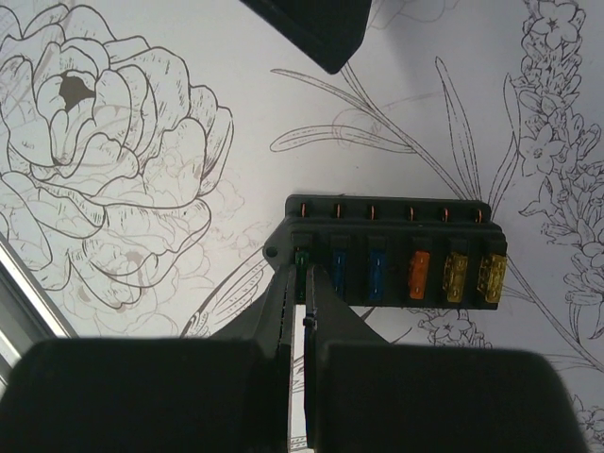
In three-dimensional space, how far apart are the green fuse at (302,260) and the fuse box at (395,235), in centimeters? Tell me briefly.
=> Approximately 4.0 cm.
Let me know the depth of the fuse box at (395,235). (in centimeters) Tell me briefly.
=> Approximately 15.2 cm.
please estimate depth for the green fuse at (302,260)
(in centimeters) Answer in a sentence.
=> It's about 14.7 cm away.
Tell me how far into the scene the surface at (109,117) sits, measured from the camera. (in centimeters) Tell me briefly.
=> Looks like 16.9 cm.
